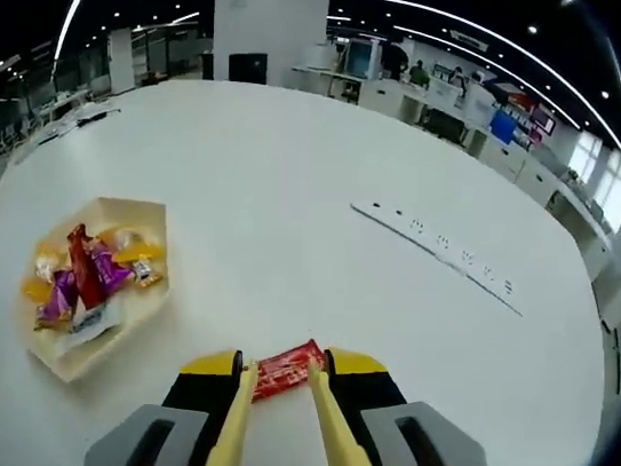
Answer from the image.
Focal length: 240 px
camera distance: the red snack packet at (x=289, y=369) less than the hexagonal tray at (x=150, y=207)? yes
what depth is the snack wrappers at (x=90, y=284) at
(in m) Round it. 0.14 metres
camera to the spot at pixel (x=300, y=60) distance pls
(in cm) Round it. 217 centimetres
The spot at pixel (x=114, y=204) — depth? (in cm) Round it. 22 centimetres
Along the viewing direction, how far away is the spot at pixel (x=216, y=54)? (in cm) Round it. 231 centimetres
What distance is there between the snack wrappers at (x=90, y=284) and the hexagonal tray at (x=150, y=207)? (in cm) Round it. 11 centimetres
